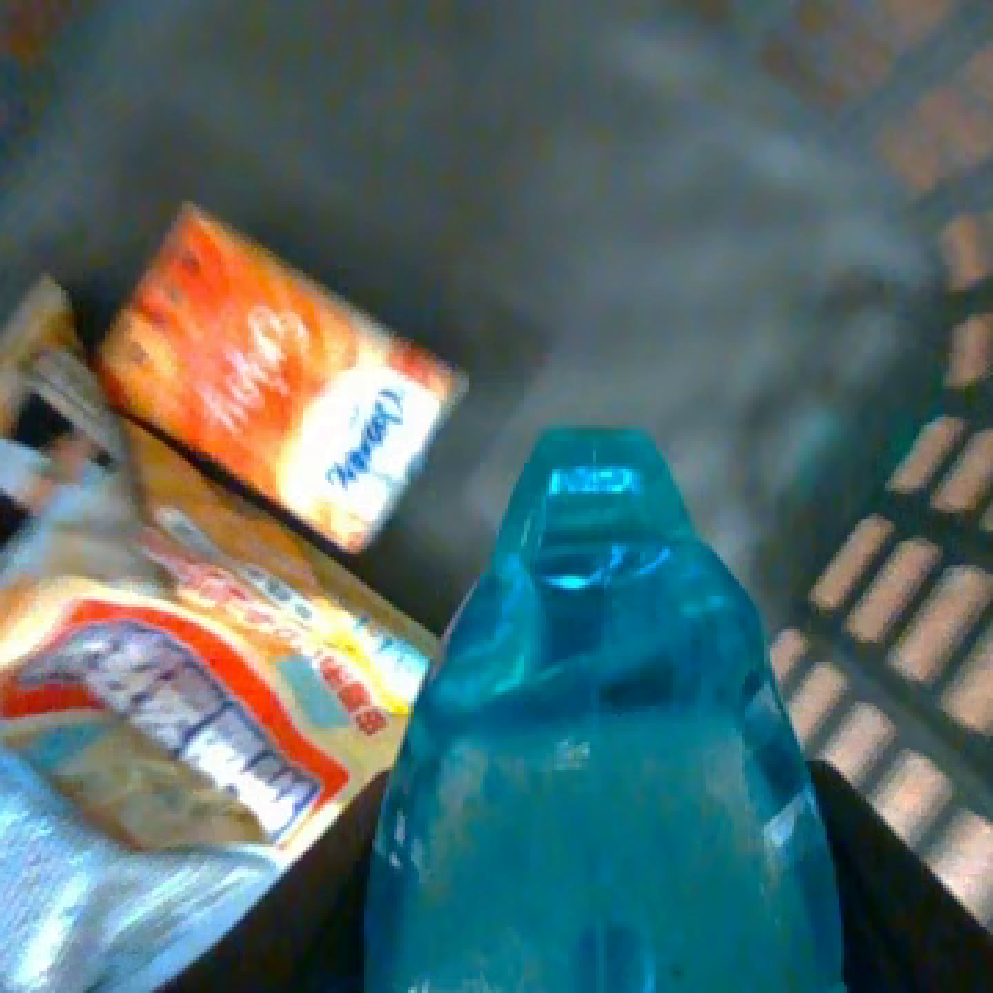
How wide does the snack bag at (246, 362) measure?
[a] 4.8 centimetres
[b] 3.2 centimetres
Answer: [a] 4.8 centimetres
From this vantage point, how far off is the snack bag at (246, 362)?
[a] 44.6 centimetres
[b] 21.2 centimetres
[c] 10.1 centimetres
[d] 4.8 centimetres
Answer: [b] 21.2 centimetres
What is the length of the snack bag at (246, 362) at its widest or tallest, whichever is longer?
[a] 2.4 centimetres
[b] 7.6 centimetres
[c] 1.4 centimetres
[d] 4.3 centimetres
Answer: [b] 7.6 centimetres
